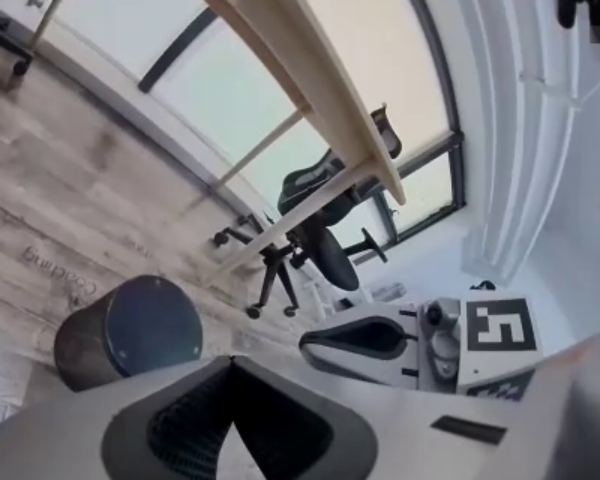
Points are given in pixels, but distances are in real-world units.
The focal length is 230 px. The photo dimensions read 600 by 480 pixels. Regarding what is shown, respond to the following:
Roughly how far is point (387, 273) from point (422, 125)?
1478 mm

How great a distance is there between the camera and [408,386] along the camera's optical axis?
0.16m

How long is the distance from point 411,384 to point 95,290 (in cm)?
64.8

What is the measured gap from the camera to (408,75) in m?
1.36

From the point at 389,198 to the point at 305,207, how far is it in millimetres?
1650

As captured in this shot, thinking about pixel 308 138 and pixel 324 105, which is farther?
pixel 308 138

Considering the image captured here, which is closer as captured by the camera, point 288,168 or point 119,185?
point 119,185

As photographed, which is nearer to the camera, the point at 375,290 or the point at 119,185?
the point at 119,185

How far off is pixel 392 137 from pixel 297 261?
93.9 cm

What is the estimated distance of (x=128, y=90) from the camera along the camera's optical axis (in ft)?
2.70

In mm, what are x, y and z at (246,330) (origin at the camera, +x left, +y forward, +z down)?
(215, 917, 395)

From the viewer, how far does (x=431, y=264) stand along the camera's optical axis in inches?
100.94

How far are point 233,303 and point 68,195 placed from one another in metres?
0.75

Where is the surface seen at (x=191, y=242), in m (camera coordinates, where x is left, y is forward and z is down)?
(0.446, 0.861, 0.008)

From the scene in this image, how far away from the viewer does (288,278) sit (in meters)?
1.25

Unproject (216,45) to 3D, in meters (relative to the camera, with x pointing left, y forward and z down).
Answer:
(0.383, 0.985, -1.099)

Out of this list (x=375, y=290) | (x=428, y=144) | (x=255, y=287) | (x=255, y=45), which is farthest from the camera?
(x=375, y=290)

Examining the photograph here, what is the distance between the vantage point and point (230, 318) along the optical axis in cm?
86.0

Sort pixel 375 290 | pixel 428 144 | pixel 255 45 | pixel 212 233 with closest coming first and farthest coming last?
pixel 255 45, pixel 212 233, pixel 428 144, pixel 375 290

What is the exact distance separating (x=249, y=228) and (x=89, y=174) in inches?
37.36

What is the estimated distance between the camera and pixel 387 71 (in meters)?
1.32

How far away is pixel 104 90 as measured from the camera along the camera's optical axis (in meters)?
0.70

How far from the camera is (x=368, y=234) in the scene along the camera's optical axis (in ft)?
4.23
